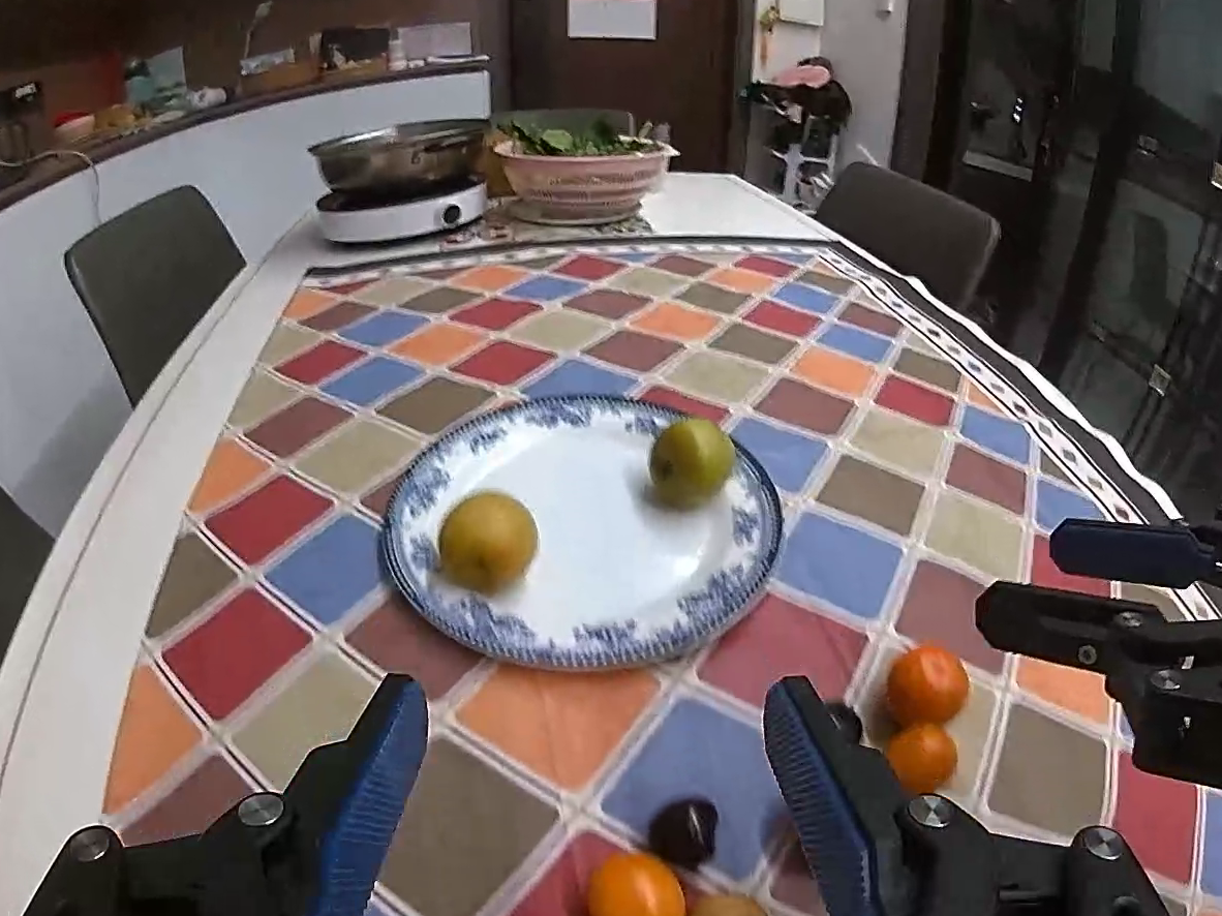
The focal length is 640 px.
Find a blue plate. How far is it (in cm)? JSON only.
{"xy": [583, 639], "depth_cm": 28.6}
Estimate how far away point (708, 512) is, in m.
0.359
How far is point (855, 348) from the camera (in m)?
0.542
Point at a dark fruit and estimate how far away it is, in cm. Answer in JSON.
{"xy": [683, 827], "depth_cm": 20.9}
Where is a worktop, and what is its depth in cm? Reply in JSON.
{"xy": [873, 463], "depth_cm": 40.9}
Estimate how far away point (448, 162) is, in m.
0.724
